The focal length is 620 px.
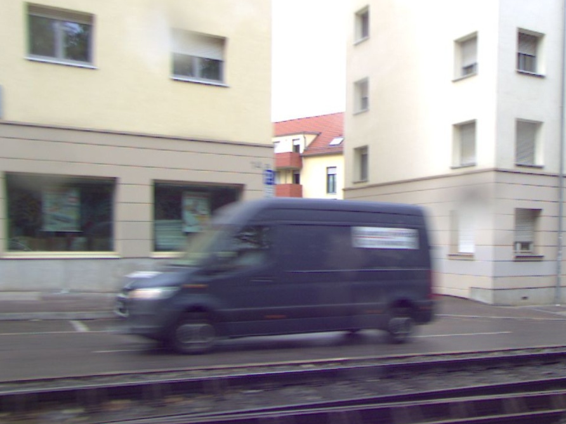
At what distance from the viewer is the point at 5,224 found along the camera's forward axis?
17.5m

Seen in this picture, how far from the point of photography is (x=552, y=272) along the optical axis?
21227 mm

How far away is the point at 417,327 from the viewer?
37.5ft

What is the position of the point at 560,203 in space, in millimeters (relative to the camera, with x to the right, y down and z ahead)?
(9895, -350, 21452)

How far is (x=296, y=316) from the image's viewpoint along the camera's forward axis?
1064 cm

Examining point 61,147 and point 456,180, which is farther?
point 456,180

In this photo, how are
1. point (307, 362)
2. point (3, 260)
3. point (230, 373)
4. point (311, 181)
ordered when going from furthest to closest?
1. point (311, 181)
2. point (3, 260)
3. point (307, 362)
4. point (230, 373)

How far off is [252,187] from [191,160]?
204cm

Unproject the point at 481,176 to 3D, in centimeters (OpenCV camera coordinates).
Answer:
(667, -116, 2057)

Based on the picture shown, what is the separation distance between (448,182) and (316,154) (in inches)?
1371

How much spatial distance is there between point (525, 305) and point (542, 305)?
3.19ft

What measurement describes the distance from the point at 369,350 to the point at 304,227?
2.80 meters

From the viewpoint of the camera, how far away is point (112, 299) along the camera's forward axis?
1415cm

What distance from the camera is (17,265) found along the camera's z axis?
56.5 ft

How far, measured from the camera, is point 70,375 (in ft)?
23.3

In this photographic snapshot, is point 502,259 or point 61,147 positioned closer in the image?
point 61,147

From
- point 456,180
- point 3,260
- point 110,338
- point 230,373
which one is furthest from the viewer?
point 456,180

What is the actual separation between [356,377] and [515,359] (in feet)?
9.52

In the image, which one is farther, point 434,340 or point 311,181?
point 311,181

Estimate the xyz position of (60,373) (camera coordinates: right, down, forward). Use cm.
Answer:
(-244, 173, 712)

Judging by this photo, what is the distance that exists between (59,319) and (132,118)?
22.8ft

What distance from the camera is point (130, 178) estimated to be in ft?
60.5

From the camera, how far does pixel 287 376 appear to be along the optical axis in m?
7.39
